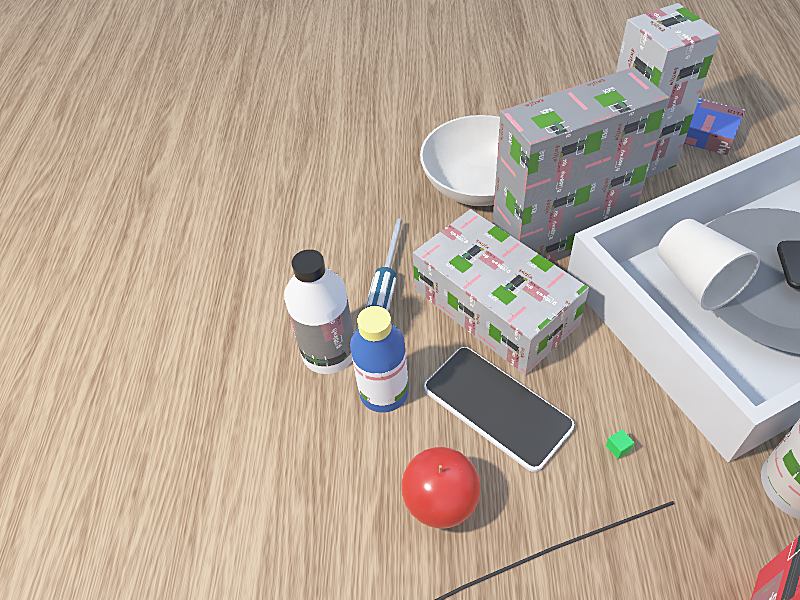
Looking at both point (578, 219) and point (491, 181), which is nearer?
point (578, 219)

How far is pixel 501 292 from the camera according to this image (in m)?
0.716

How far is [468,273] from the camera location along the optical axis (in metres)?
0.734

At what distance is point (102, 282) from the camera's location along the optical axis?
33.19 inches

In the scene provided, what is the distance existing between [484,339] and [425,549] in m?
0.230

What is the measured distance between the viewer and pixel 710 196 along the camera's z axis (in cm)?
80.2

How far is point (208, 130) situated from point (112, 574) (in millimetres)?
626

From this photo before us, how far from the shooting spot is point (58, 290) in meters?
0.839

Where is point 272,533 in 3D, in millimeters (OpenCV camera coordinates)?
(-117, 214, 642)

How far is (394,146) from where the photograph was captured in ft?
3.178

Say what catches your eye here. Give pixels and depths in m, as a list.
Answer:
- block (620, 444): 0.659 m
- bottle (379, 361): 0.642 m

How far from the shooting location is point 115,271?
2.798ft

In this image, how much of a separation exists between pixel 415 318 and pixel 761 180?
44.7 centimetres

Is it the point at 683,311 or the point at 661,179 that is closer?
the point at 683,311

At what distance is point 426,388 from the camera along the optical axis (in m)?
0.719

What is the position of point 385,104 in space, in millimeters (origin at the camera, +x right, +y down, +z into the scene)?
(-21, -287, 1028)

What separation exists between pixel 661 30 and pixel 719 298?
30.1cm

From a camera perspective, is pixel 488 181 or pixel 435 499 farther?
pixel 488 181
